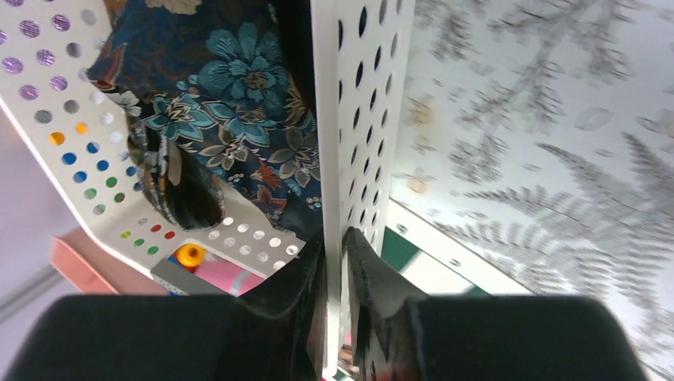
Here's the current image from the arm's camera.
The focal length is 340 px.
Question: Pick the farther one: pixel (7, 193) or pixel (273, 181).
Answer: The more distant is pixel (7, 193).

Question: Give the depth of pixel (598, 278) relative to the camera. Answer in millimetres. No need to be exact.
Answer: About 163 mm.

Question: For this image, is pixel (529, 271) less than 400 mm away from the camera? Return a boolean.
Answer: True

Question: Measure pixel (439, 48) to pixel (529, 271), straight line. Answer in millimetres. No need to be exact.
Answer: Straight line: 124 mm.

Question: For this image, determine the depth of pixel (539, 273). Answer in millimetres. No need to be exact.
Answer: I'd say 179 mm.

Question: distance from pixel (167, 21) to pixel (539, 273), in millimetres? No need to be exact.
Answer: My estimate is 208 mm.

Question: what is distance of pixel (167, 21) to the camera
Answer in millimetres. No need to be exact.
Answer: It's about 132 mm away.

